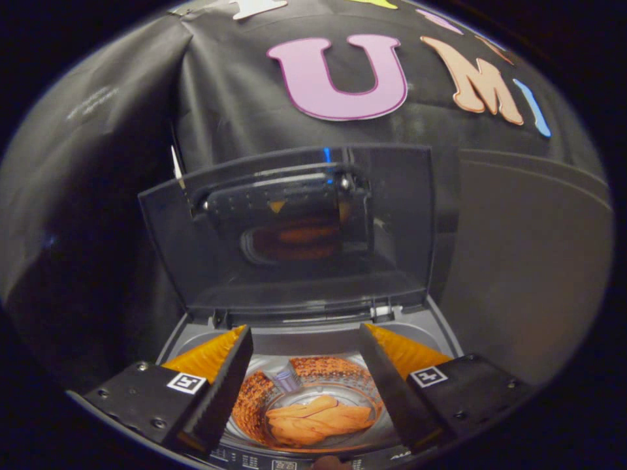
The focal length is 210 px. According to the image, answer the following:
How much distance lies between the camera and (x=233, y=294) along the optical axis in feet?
0.826

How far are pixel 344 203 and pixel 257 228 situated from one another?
0.308 feet

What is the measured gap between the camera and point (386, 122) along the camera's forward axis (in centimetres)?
38.4

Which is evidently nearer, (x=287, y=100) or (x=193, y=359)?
(x=193, y=359)

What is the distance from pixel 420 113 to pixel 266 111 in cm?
34.5

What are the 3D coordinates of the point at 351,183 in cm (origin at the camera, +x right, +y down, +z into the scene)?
(3.7, -5.9, 20.3)

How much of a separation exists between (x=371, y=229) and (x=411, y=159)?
9.7 cm

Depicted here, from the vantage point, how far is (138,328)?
25.3cm

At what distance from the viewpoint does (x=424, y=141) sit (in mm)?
391

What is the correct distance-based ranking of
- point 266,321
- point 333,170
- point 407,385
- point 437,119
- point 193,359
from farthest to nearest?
point 437,119 > point 266,321 > point 333,170 > point 193,359 > point 407,385

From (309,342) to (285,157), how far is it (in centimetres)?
24.6

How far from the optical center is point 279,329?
242 mm

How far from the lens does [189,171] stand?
14.32 inches

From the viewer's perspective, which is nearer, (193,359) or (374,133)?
(193,359)

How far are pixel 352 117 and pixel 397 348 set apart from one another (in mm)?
467

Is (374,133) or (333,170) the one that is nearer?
(333,170)

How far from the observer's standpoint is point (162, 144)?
1.045 ft

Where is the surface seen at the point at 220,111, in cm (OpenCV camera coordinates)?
(-21.0, -33.2, 38.0)

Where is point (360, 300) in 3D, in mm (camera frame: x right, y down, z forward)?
(58, 92, 248)

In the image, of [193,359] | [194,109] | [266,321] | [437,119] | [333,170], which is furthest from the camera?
[437,119]

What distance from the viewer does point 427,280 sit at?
9.41 inches

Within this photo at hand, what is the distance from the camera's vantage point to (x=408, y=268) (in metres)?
0.237

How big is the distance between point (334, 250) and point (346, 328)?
0.359 ft
